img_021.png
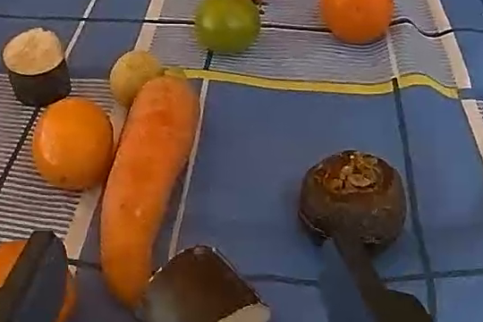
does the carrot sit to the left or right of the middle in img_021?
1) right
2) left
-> 2
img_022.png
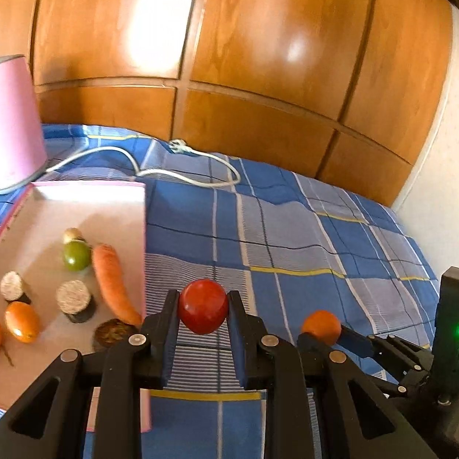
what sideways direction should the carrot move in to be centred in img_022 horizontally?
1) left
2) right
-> 2
